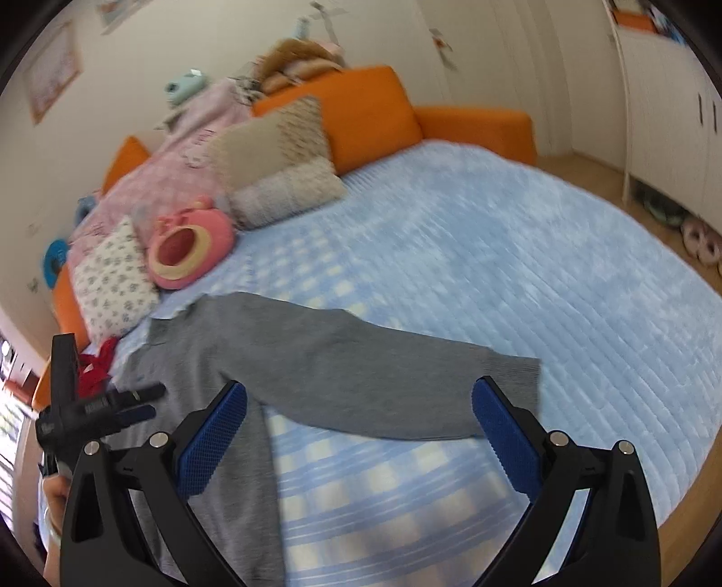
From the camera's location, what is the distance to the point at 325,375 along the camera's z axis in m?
0.30

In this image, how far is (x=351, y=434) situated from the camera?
0.26 metres

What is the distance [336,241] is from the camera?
0.58 meters

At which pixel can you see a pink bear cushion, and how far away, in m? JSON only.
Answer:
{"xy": [189, 244], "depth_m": 0.714}

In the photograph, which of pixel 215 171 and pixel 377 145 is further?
pixel 377 145

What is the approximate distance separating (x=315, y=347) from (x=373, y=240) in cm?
25.5

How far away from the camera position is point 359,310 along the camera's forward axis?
1.250ft

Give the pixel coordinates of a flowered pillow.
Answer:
[113,280]

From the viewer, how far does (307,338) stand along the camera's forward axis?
1.112 ft

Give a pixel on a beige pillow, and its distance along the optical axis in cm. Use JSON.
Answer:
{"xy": [280, 180], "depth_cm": 72.3}

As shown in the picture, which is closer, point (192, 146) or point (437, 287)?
point (437, 287)

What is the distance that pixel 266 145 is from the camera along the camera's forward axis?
0.68 metres

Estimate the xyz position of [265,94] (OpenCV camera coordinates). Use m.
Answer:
(-0.383, -0.831, 0.844)

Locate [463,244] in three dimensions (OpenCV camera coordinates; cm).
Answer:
(15.8, -8.6, 40.2)

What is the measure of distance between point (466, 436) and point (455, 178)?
555mm

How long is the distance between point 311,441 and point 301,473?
3.8 centimetres

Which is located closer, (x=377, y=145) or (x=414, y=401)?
(x=414, y=401)

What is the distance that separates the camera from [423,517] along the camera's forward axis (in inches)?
6.93

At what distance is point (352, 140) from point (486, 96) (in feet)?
4.08

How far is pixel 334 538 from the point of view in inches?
7.13
